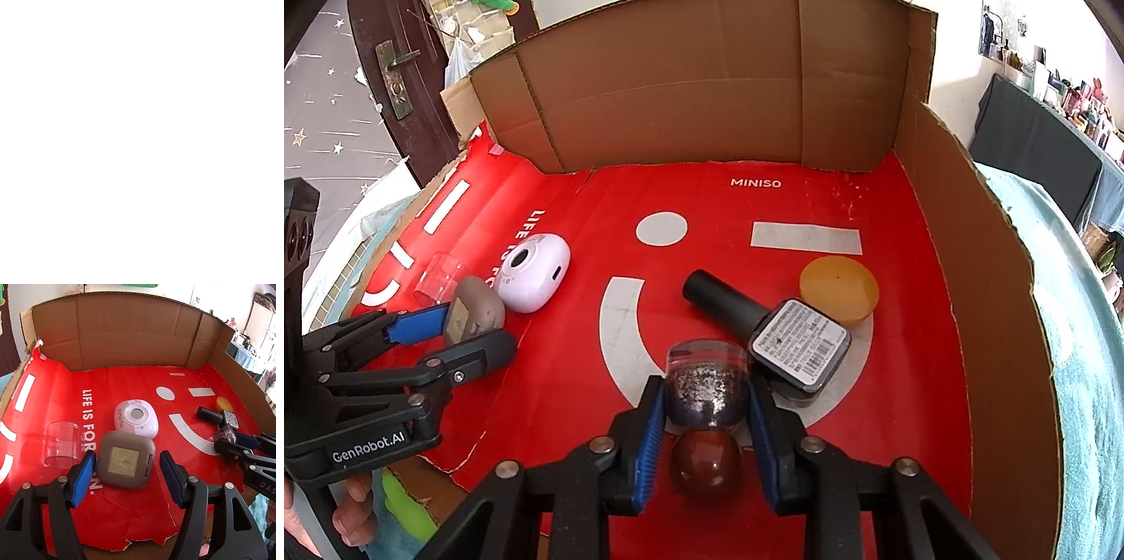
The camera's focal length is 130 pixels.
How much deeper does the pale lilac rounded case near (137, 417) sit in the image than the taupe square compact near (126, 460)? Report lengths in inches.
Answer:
1.2in
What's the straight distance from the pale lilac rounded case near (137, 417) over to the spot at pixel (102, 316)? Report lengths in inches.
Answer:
6.2in
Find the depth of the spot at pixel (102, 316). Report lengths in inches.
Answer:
5.4in
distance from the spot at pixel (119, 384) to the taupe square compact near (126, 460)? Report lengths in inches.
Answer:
5.1in
